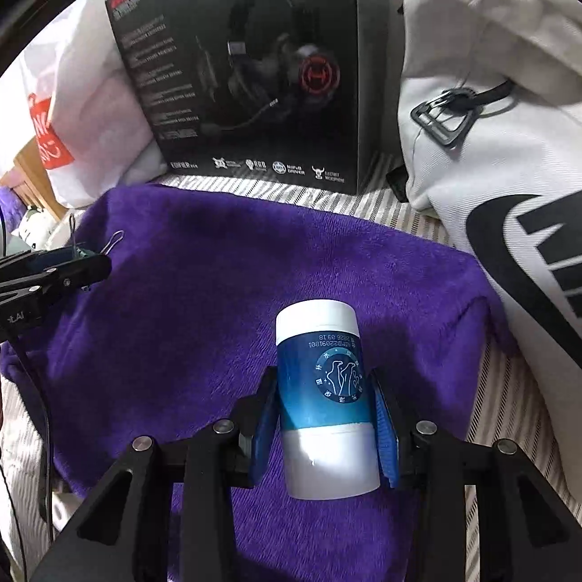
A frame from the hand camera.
Input: Looking at the blue-and-white canister located at <325, 417>, how wide is it? Measure in metres.
Output: 0.033
Input: Could you work out the distance between the blue-and-white canister located at <325, 417> and the purple towel located at <156, 352>? Measure in metres.
Output: 0.121
Input: Which is farther from the spot the photo was taken from, the purple towel located at <156, 352> or the blue-and-white canister located at <325, 417>?
Output: purple towel
